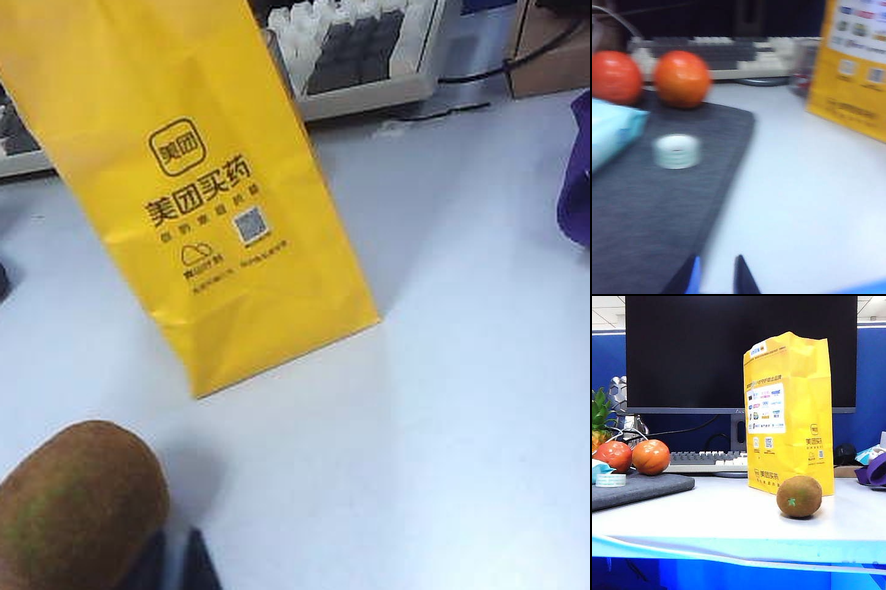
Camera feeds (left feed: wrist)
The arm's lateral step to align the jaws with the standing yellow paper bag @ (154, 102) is 31mm to the left.
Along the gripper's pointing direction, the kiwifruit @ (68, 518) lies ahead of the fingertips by 114mm.
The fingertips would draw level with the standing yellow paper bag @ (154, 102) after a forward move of 218mm.
